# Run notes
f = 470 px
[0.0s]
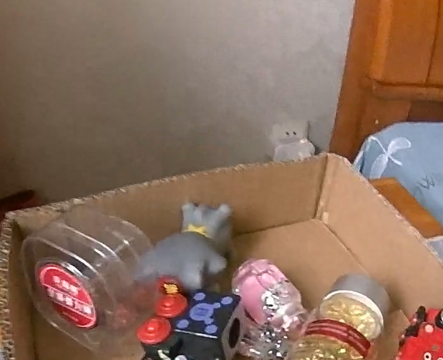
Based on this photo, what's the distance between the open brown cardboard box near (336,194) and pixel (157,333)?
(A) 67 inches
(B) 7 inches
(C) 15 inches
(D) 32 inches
B
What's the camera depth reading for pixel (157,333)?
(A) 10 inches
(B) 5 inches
A
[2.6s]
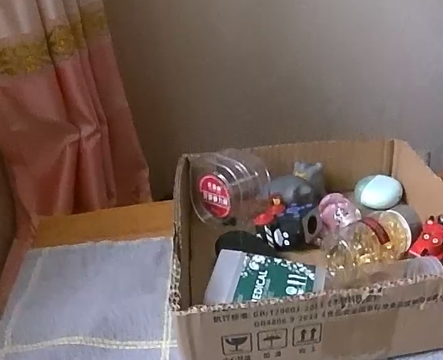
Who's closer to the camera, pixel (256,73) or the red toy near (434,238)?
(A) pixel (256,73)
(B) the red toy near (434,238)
B
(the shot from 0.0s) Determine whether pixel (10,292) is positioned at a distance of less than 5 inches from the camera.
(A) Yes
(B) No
B
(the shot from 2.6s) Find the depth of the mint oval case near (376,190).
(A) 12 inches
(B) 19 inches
B
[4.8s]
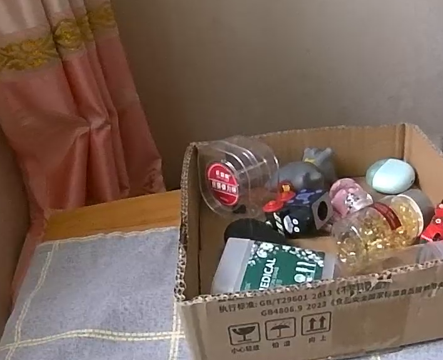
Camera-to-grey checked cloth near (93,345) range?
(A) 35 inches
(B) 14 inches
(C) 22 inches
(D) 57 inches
B
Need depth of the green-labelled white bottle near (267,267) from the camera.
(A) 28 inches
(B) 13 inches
B
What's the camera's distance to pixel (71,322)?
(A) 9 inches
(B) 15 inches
B
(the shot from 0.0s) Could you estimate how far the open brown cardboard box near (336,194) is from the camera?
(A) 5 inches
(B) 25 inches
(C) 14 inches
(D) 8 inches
C
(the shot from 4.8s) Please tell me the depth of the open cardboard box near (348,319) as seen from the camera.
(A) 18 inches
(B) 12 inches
B
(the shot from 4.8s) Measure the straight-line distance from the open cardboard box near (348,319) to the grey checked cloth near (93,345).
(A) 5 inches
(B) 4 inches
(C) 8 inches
C
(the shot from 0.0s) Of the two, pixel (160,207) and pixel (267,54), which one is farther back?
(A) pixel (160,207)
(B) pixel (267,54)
B
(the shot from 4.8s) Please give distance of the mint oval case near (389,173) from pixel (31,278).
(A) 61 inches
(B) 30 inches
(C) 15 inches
C
